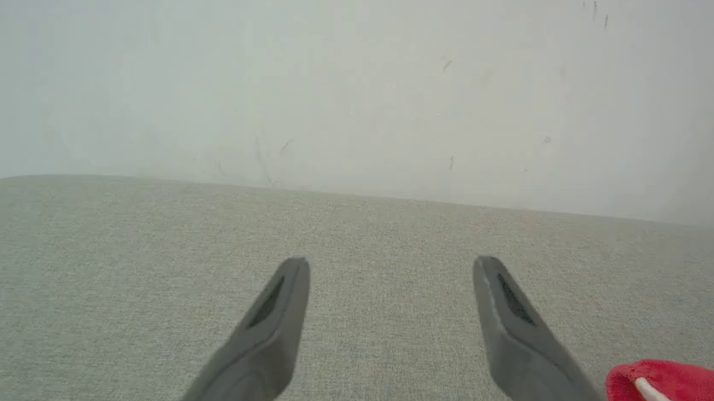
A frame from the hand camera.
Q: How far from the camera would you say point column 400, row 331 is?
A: Around 10.5 inches.
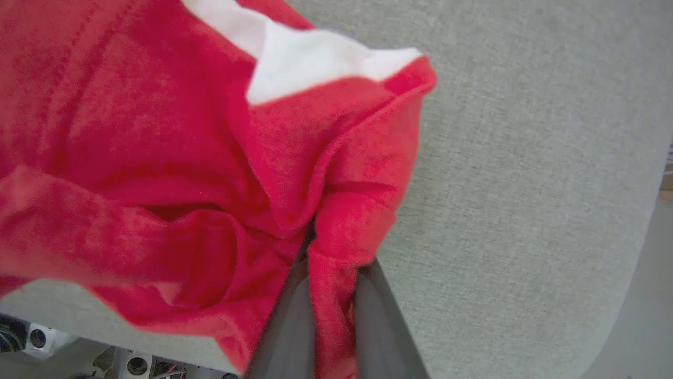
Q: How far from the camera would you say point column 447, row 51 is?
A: Around 5.1 inches.
